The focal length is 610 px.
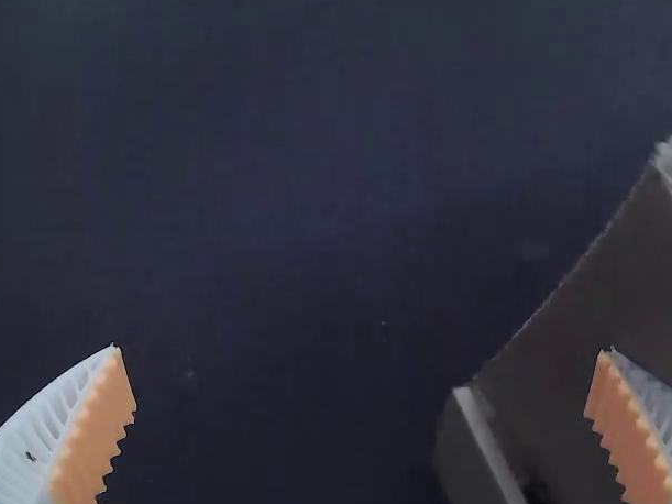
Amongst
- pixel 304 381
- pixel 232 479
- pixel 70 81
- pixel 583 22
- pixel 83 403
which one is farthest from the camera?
pixel 583 22

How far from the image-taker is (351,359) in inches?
10.99

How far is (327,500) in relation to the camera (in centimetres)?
25.0

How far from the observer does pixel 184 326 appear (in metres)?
0.284

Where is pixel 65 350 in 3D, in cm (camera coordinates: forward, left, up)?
(27.6, 13.9, -4.9)

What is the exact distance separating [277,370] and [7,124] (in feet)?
0.825

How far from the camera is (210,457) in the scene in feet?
0.843

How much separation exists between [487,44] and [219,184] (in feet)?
0.654

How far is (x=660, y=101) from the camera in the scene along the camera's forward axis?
36.0 centimetres

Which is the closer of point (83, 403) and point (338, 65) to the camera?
point (83, 403)

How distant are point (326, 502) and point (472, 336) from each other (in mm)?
106

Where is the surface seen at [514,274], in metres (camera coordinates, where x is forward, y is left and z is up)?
(0.299, -0.090, -0.011)

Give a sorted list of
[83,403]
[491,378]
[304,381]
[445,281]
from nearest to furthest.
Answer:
[83,403] < [491,378] < [304,381] < [445,281]

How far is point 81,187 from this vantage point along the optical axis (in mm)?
319

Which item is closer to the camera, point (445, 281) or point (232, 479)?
point (232, 479)

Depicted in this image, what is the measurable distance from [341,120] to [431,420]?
0.569ft

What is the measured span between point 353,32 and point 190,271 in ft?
0.623

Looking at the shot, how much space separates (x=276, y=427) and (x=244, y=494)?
0.035 meters

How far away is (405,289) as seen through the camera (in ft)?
0.967

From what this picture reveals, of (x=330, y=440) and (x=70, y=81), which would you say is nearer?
(x=330, y=440)

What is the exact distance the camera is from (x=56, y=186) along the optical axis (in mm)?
319

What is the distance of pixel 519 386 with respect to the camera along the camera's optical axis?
181mm

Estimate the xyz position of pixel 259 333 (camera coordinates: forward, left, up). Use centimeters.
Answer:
(28.4, 3.7, -3.9)
